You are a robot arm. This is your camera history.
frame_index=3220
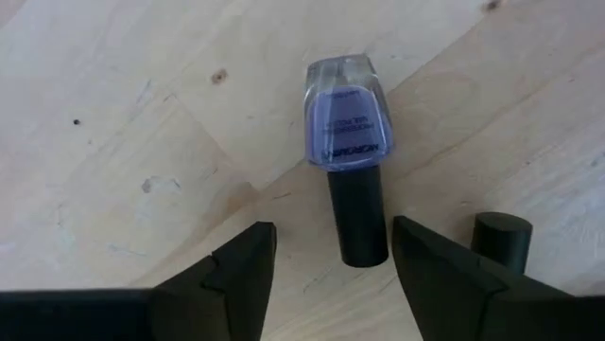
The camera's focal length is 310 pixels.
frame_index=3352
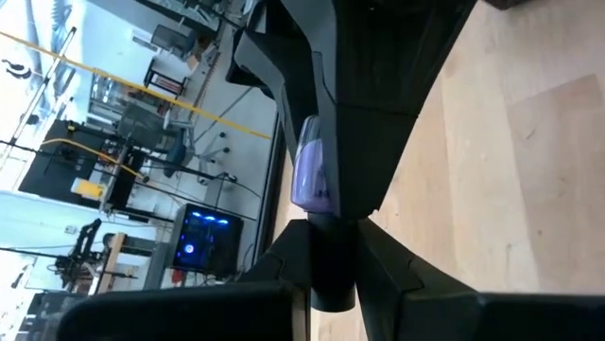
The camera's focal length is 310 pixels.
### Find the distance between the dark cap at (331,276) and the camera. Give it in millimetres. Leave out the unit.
96

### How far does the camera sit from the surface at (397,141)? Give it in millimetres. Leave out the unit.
89

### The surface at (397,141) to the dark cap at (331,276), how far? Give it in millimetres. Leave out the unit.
46

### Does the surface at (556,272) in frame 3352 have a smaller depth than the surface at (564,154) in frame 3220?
Nope.

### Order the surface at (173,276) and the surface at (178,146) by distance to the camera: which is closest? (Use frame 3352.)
surface at (173,276)

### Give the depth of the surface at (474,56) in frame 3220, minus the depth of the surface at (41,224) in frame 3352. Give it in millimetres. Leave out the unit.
-2769

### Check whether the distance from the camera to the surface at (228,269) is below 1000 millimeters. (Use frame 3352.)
Nope.

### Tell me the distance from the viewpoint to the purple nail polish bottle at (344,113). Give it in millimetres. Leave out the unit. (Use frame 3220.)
78

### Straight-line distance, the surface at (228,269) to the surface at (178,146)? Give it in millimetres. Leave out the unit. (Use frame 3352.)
1513

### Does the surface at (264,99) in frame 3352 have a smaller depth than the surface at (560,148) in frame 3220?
Nope.

